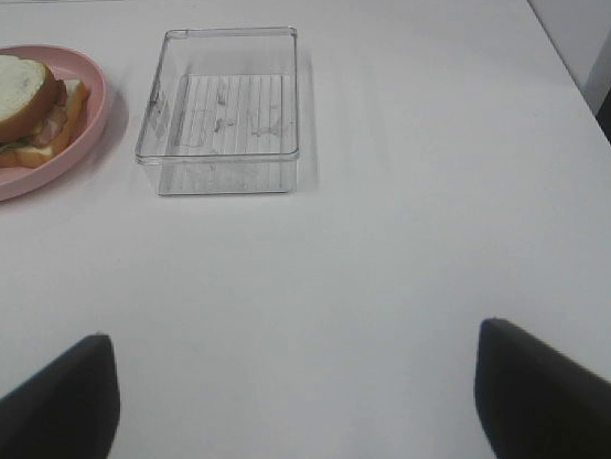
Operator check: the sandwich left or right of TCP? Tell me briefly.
Should be left.
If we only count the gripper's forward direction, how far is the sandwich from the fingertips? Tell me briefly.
Estimated 0.371 m.
